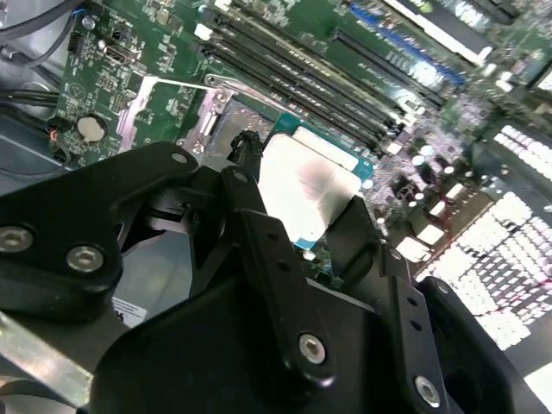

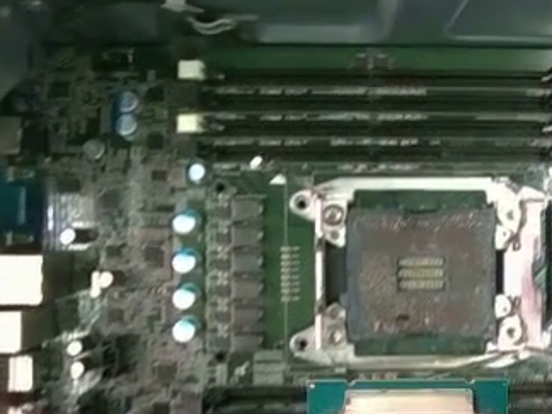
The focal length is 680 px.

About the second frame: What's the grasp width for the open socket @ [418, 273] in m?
~0.089 meters
